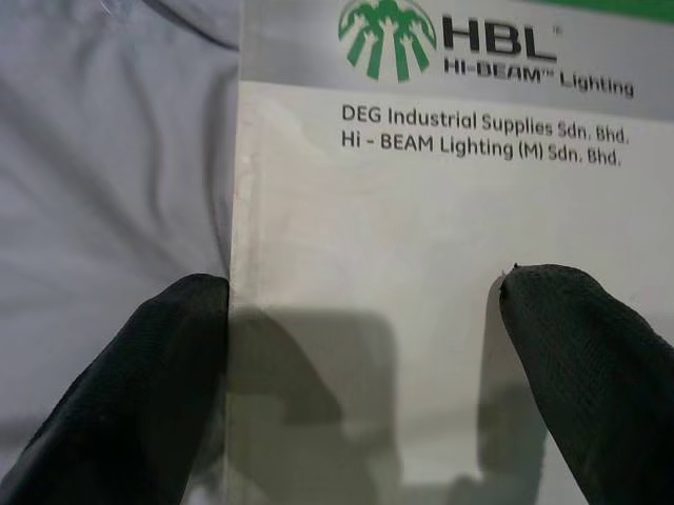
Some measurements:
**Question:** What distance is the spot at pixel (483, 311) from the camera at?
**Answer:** 10.5 cm

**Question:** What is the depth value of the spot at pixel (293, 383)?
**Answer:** 9.8 cm

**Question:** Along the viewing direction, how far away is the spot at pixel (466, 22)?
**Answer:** 11.6 cm

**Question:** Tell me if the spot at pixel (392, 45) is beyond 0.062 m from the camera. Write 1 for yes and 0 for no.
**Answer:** 1

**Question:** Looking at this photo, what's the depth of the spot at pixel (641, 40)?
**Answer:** 12.4 cm

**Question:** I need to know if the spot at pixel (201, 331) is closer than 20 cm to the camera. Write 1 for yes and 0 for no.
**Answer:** 1

